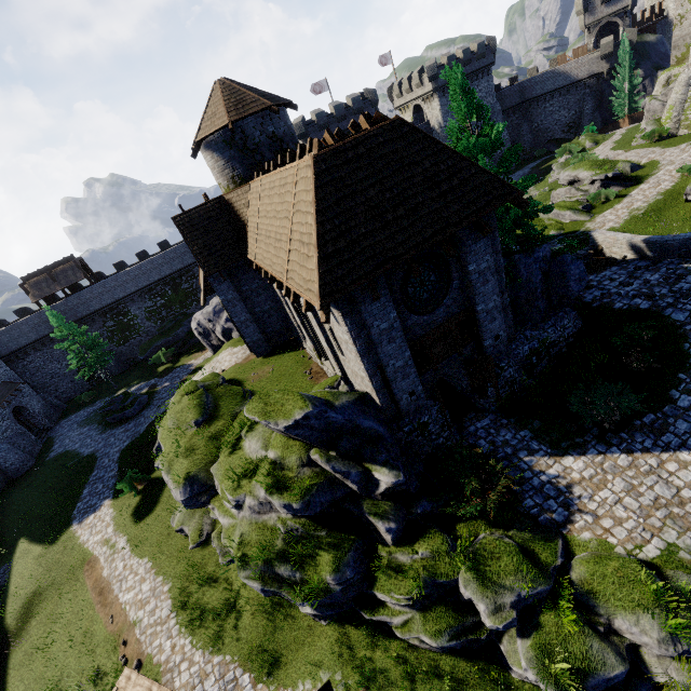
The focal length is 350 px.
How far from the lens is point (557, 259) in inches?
517

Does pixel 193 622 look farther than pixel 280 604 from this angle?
Yes

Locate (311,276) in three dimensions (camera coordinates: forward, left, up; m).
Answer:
(9.55, 0.94, 1.90)

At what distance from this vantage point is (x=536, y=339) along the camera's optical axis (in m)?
13.2

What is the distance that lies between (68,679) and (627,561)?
66.8 feet

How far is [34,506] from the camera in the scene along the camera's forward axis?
24875 mm

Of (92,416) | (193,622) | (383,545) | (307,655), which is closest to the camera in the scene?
(383,545)

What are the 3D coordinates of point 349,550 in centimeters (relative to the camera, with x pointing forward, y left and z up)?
(1057, -12, -626)

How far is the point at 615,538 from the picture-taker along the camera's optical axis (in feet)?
30.5

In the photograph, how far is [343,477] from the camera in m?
10.6

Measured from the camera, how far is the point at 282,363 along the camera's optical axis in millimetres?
20109

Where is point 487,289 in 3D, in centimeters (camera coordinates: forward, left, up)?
(1152, -473, 185)

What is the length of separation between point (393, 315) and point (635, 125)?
49325 millimetres

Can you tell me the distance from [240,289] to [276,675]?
17112 millimetres

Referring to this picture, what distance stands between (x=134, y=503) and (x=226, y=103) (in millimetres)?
23415

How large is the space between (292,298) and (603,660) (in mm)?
12346

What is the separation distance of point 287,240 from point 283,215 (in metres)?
1.19

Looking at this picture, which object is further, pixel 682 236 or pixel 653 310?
pixel 682 236

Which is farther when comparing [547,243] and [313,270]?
[547,243]

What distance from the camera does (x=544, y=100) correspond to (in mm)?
52188

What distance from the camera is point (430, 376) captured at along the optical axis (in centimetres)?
1227

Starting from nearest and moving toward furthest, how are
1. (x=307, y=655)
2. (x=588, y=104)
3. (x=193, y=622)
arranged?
(x=307, y=655) → (x=193, y=622) → (x=588, y=104)

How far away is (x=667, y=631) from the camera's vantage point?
7762mm
